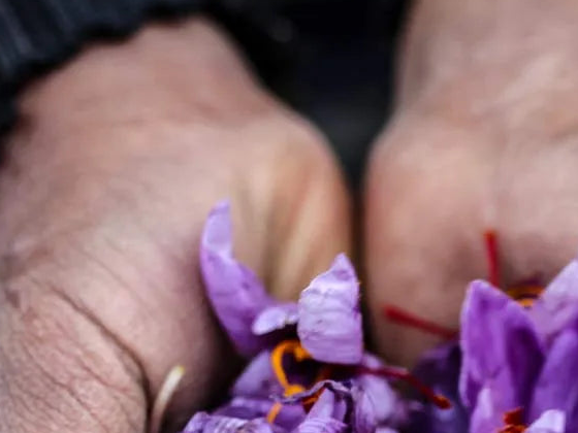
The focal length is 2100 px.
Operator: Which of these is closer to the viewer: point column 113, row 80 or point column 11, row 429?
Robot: point column 11, row 429
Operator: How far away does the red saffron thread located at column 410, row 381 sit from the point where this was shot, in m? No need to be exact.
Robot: 0.37
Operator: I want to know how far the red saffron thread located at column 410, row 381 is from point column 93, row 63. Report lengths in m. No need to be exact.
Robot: 0.09
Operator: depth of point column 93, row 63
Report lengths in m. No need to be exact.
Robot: 0.40
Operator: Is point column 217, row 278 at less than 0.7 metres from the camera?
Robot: yes
